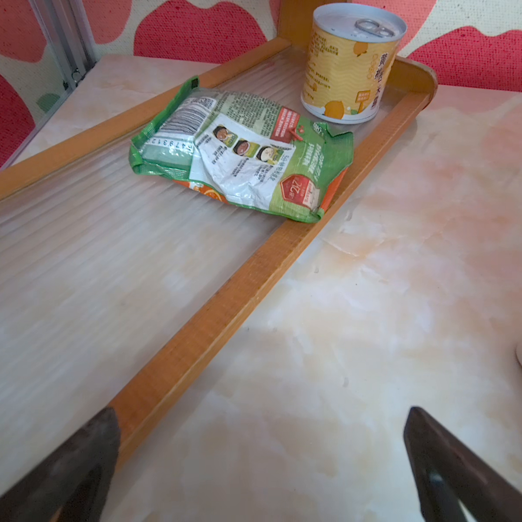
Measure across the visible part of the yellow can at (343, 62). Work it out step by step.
Actual size ~ 6.8 cm
Opposite edges: (307, 57), (390, 70)
Size in pixels = sqrt((390 - 307)**2 + (70 - 57)**2) = 84 px
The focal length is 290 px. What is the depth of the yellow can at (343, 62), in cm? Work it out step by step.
Distance = focal length * actual size / size in pixels = 290 * 6.8 / 84 = 23.5 cm
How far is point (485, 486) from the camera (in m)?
0.064
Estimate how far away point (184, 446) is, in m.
0.134
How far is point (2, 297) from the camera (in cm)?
16.4
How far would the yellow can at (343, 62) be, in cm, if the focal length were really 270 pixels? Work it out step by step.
Distance = focal length * actual size / size in pixels = 270 * 6.8 / 84 = 21.9 cm
